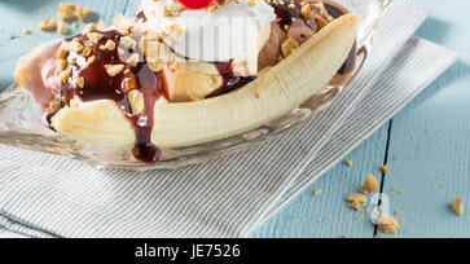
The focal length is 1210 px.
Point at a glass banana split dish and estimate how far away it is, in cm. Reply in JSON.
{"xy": [192, 66], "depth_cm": 60.0}
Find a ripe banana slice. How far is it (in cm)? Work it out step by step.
Pixel: (228, 105)
Endpoints: (60, 131), (345, 58)
Apparent span = sqrt((345 - 60)^2 + (131 - 58)^2) = 294 px
Physical span ≈ 14.7 cm
Depth = focal length * physical span / apparent span = 1210 * 14.7 / 294 = 60.5 cm
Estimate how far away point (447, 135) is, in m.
0.662
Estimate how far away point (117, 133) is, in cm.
59.4
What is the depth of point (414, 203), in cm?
62.4
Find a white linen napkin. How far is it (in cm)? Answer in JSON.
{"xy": [203, 185], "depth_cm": 62.5}
